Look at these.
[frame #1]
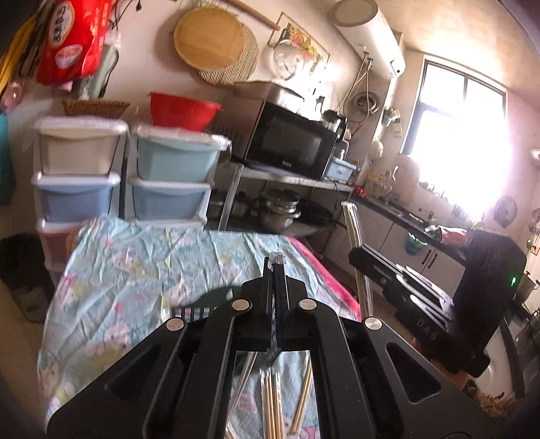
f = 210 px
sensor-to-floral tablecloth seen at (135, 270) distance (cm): 40.4
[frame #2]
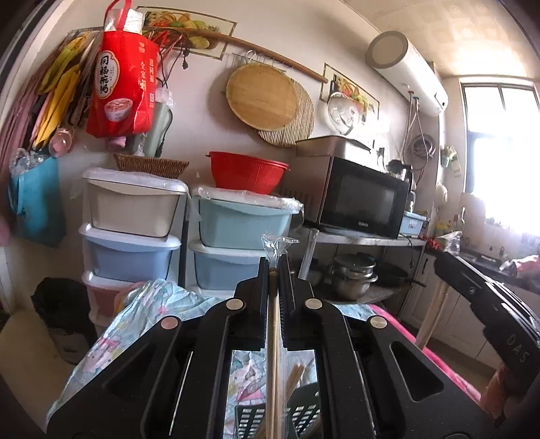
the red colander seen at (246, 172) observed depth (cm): 63.3
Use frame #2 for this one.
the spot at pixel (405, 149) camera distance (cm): 149.2
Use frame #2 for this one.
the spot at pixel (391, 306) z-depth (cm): 129.2
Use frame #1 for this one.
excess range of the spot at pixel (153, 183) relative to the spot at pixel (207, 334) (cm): 54.6
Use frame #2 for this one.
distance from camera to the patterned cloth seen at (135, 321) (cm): 33.8
